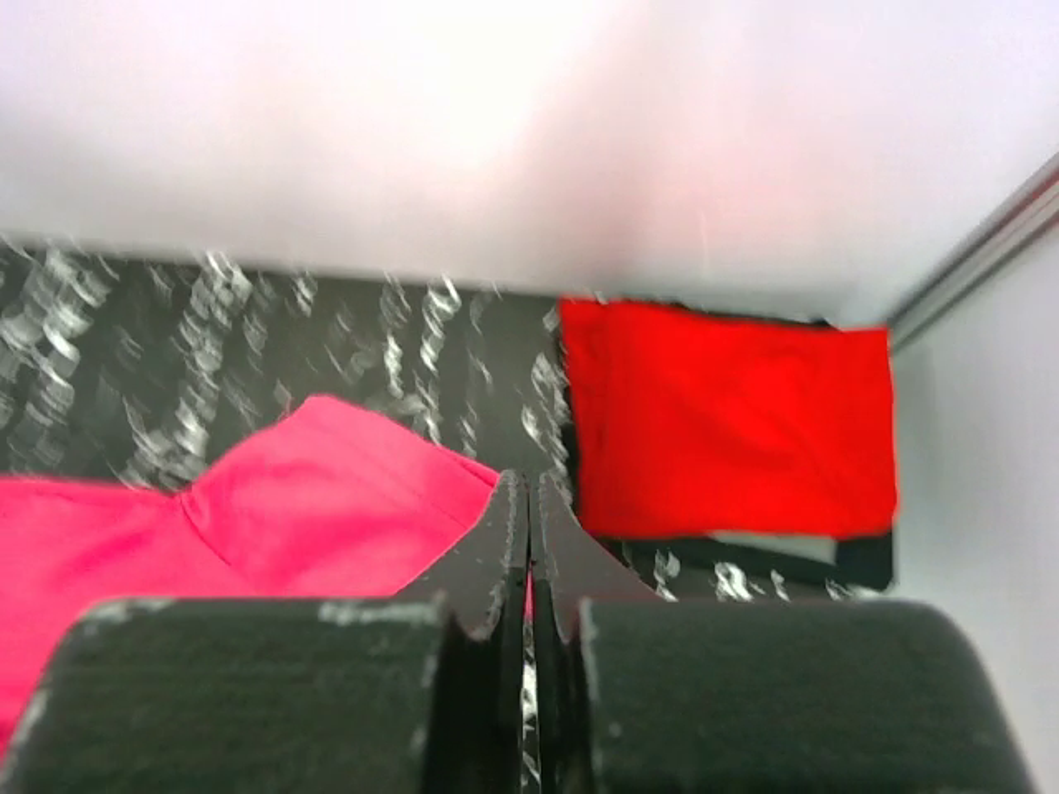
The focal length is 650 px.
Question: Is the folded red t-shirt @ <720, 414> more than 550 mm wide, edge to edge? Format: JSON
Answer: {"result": false}

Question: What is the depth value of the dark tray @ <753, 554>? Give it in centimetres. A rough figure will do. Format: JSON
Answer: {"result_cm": 52}

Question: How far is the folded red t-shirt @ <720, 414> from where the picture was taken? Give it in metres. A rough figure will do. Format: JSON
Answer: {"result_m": 0.50}

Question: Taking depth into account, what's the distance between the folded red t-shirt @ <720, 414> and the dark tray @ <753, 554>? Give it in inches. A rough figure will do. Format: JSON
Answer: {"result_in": 5}

